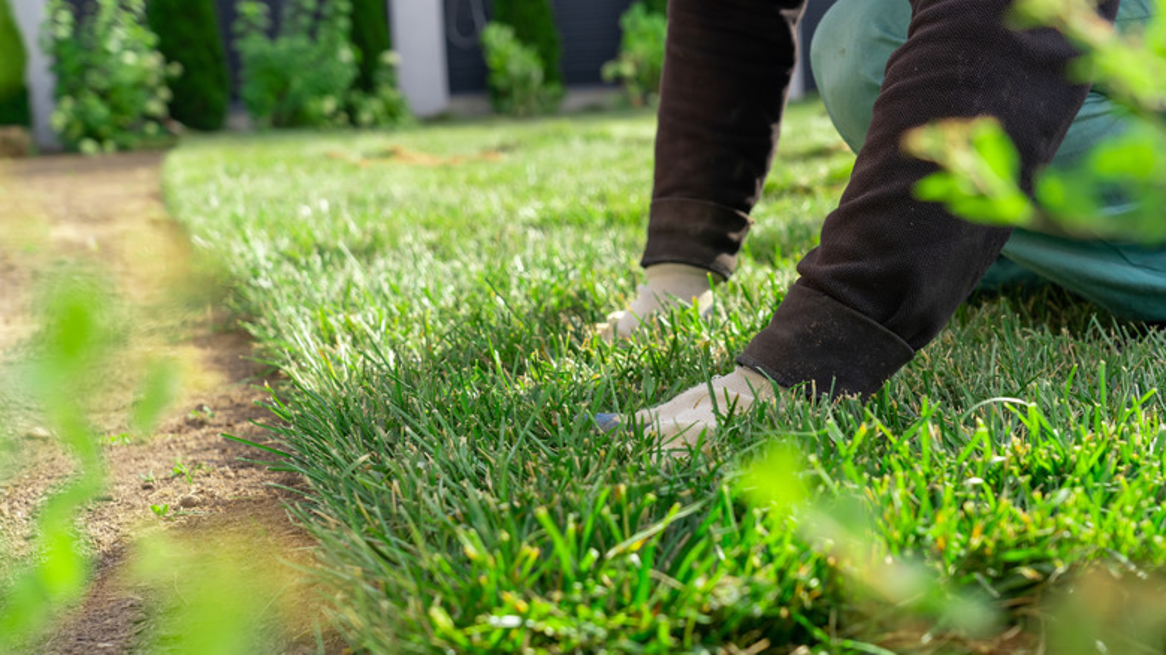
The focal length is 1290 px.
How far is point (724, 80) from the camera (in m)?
1.154
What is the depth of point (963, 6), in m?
0.832
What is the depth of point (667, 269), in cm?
118.9
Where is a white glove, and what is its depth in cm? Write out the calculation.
Location: (698, 410)
Edge pixels: (604, 429), (772, 382)
Size in the image = √((772 − 604)² + (429 − 382)²) = 174 px
True size ≈ 11.9 cm
Depth = focal length × true size / size in the image = 1290 × 11.9 / 174 = 88.2 cm
